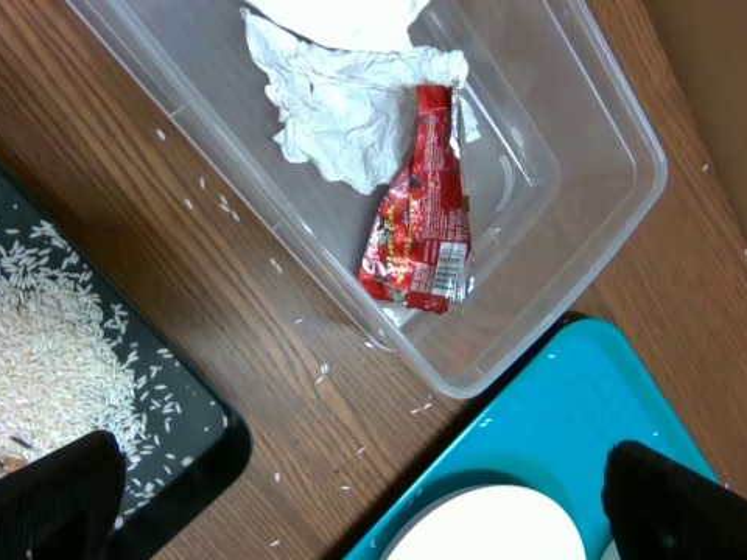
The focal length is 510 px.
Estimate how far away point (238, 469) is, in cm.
28.5
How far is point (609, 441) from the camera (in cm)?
41.5
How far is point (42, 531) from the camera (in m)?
0.073
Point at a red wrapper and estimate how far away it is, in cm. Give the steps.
Position in the image: (414, 266)
Endpoints: (406, 306), (457, 131)
Apparent size = sqrt((457 - 406)^2 + (306 - 131)^2) = 182 px
Real size ≈ 10.7 cm
Depth = focal length * real size / apparent size = 510 * 10.7 / 182 = 30.0 cm
